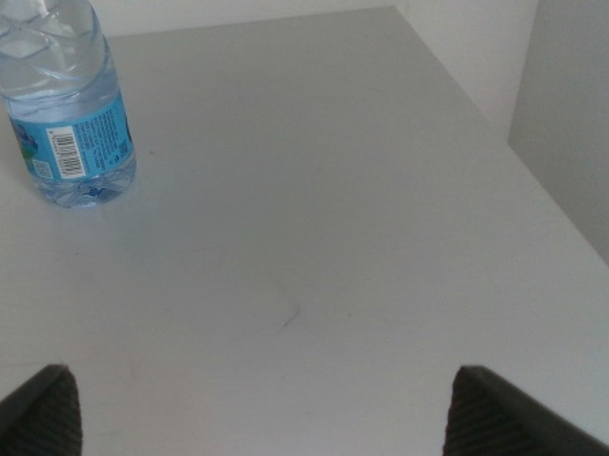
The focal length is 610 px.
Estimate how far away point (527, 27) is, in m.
0.67
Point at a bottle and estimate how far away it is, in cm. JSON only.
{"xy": [53, 68], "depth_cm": 32.9}
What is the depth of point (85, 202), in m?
0.38
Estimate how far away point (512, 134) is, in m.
0.73
